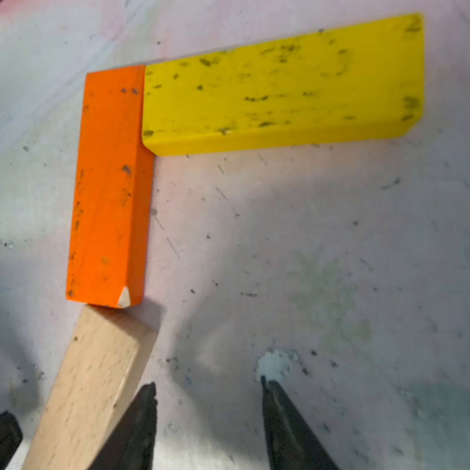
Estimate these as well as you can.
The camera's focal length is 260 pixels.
Work out how long the orange block at [114, 160] is. Measure in millimeters. Return JSON.
Answer: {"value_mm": 87}
Grasp planning: width of the orange block at [114, 160] (millimeters)? Return JSON.
Answer: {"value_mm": 31}
